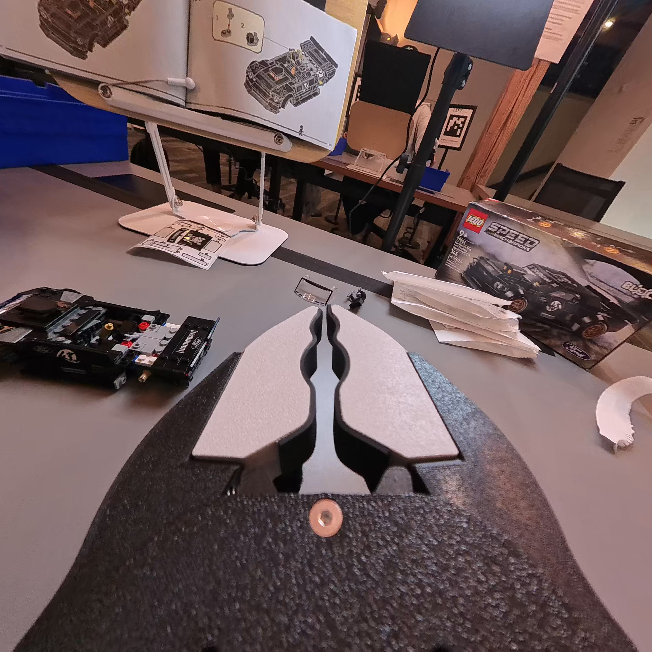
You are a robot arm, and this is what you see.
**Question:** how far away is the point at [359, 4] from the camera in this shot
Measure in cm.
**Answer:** 31.1 cm.

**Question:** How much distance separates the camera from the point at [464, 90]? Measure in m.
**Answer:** 3.953 m.

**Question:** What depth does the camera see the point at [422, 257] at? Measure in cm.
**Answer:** 255.6 cm.

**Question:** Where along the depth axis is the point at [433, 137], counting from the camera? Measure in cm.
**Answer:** 47.5 cm.

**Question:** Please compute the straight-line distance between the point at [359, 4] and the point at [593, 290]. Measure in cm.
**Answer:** 44.4 cm.

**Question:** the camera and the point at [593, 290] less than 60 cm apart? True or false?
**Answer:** True.

